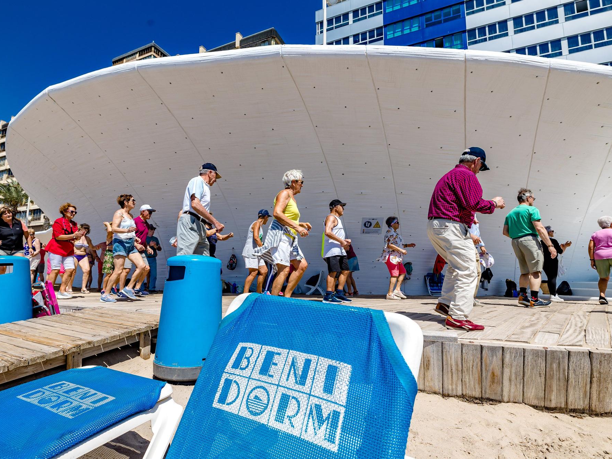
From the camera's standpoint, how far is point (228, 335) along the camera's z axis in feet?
4.10

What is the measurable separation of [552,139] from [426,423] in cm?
619

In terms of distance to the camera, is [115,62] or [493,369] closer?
[493,369]

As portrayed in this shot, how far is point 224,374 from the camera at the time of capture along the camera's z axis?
1.13m

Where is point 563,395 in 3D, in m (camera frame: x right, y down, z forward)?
(1.58, 1.02, 2.11)

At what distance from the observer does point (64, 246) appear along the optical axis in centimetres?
611

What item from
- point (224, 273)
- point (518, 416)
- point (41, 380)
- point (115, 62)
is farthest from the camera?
point (115, 62)

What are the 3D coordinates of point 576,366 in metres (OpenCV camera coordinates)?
(1.65, 0.84, 2.10)

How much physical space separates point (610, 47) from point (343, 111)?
90.7ft

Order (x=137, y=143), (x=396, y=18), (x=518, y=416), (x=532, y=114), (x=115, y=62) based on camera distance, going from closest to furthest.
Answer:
(x=518, y=416), (x=532, y=114), (x=137, y=143), (x=396, y=18), (x=115, y=62)

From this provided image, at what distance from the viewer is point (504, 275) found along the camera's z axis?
7605 mm

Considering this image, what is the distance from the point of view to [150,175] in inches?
321

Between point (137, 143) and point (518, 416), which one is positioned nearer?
point (518, 416)

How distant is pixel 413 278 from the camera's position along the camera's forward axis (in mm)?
7792

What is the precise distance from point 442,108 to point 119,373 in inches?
239

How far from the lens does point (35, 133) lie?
8.30 metres

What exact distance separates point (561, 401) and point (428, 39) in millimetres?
34878

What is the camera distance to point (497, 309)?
15.3 feet

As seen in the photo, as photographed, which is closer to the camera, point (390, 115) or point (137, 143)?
point (390, 115)

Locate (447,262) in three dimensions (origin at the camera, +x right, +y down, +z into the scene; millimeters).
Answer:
(1312, 305, 3168)

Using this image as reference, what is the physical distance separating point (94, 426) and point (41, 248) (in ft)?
26.7

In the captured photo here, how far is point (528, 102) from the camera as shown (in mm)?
5691

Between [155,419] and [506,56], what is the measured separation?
641 cm
